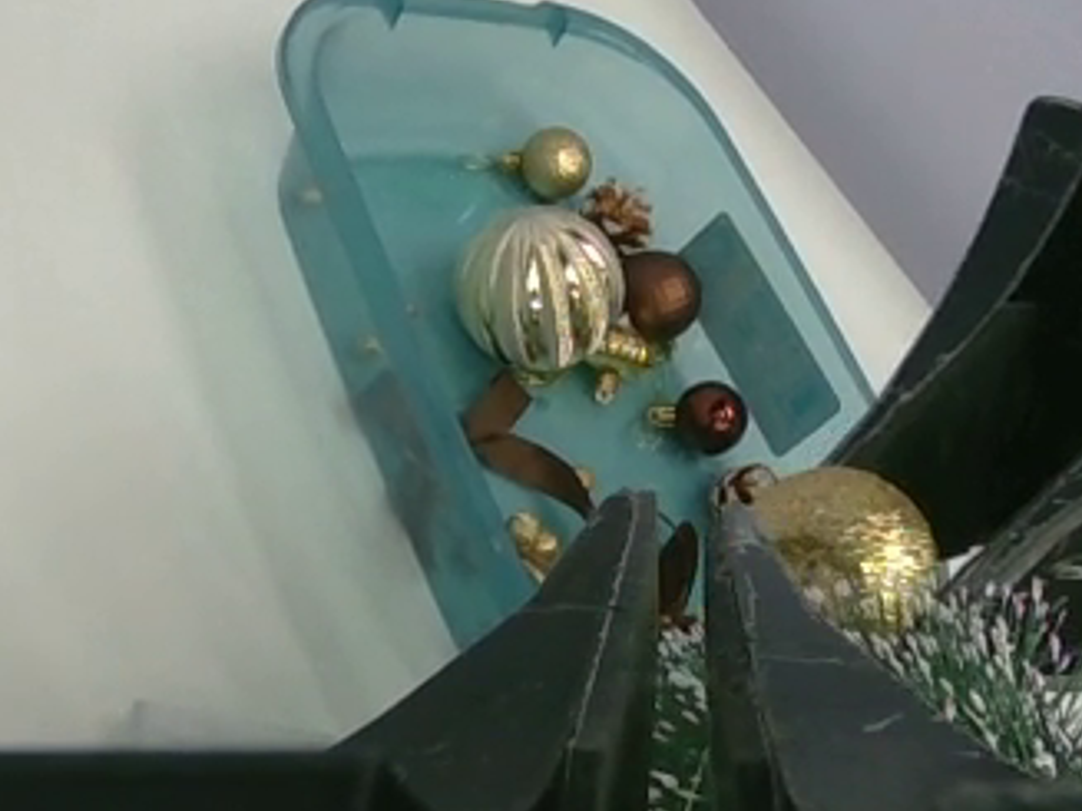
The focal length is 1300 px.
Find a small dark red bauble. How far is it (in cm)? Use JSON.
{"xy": [660, 276], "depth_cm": 65.2}
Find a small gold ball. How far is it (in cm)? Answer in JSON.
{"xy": [557, 153], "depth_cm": 67.7}
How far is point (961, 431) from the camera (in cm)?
26.9
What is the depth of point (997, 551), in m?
0.224
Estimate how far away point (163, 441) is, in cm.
48.9
